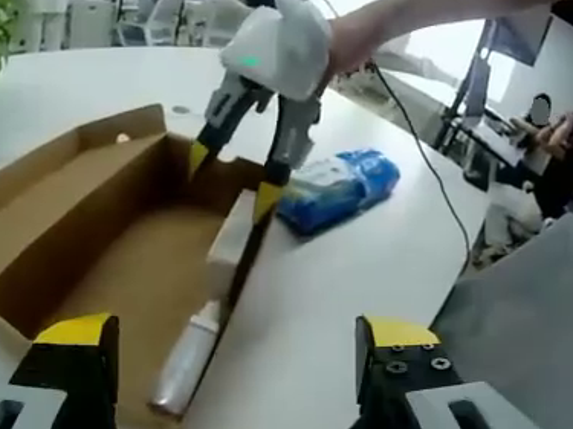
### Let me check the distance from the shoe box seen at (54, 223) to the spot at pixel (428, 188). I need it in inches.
28 in

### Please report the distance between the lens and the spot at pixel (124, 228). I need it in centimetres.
33 cm

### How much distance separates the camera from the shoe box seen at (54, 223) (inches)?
8 in

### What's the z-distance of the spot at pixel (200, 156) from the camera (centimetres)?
30 cm

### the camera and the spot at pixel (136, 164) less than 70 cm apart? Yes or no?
Yes

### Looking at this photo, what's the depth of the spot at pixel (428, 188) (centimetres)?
70 cm

